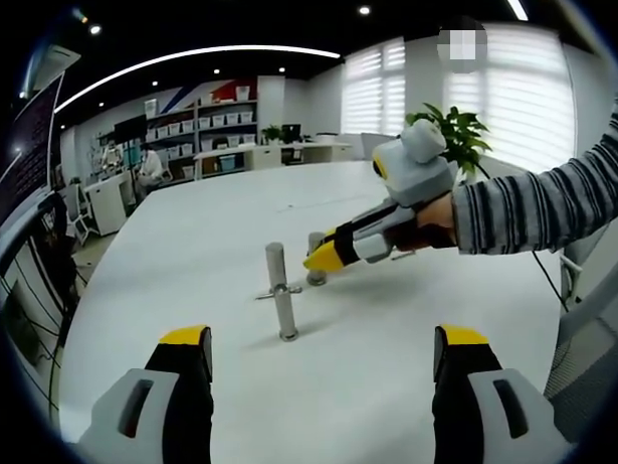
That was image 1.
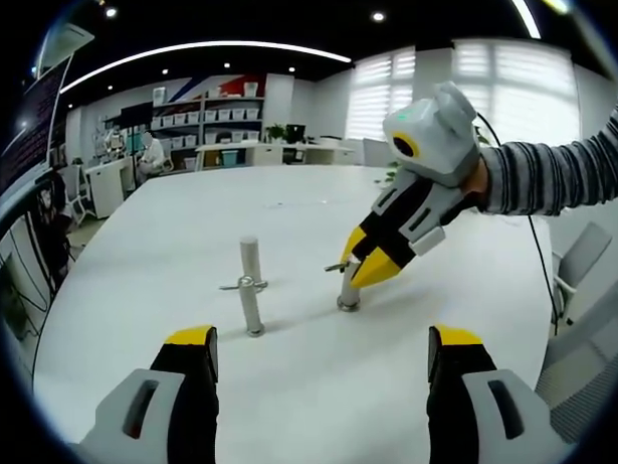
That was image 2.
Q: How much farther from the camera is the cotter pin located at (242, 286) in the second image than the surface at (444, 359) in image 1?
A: 9 cm
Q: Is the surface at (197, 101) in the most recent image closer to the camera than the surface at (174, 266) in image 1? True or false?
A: false
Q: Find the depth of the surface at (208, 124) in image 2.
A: 392 cm
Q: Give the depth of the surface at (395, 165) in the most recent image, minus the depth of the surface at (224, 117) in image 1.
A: -322 cm
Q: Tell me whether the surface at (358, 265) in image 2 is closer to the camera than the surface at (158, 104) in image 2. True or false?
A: true
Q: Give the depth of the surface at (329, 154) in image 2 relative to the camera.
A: 315 cm
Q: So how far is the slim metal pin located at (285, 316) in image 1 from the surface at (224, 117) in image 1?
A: 504 cm
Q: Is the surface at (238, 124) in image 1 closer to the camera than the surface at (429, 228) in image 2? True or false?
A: false
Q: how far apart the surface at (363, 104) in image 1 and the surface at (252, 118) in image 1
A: 254 cm
